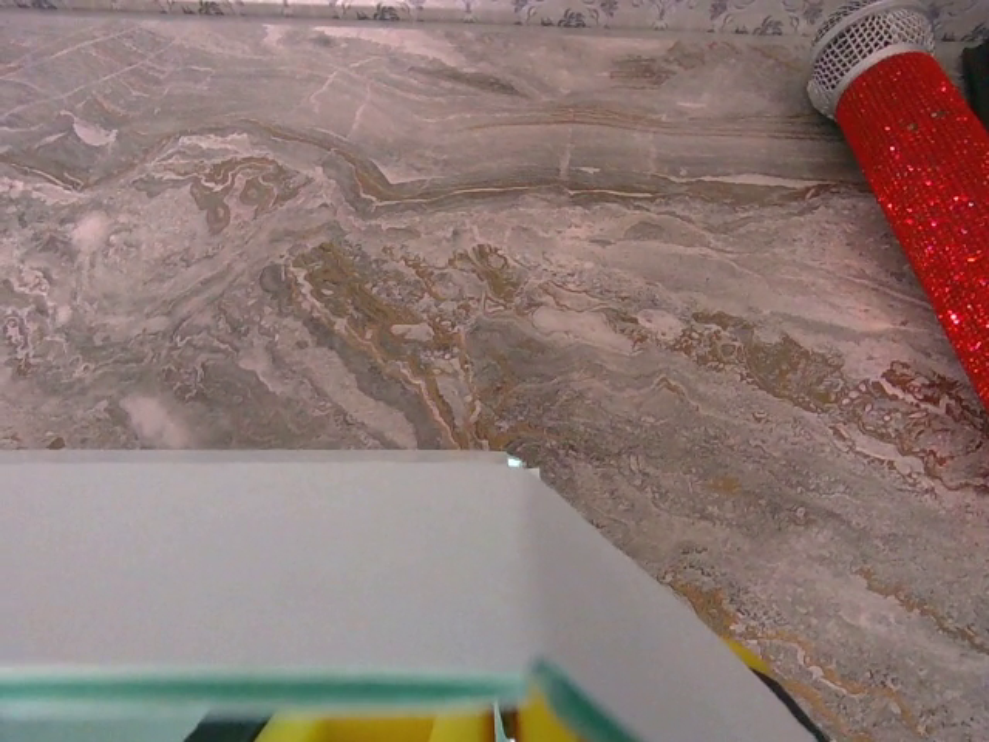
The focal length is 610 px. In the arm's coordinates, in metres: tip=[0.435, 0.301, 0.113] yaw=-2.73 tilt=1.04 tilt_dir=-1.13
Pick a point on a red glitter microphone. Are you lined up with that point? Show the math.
Red glitter microphone: at (927, 170)
Spot straight below the gripper: (521, 678)
Offset right in the picture ≈ 0.155 m
Offset up in the picture ≈ 0.158 m
Picture right, in the arm's axes = (cos(yaw), sin(yaw)) = (cos(-2.73), sin(-2.73)) = (-0.916, -0.400)
Picture up, in the arm's axes = (-sin(yaw), cos(yaw)) = (0.400, -0.916)
Move = offset right × picture right + offset up × picture up = 0.155 × (-0.916, -0.400) + 0.158 × (0.400, -0.916) = (-0.079, -0.207) m
Target = tip + move = (0.435, 0.301) + (-0.079, -0.207) = (0.356, 0.094) m
Length of the move = √((-0.079)² + (-0.207)²) = 0.222 m
Lined up (within 0.02 m)? 0.222 ≥ 0.02, so no
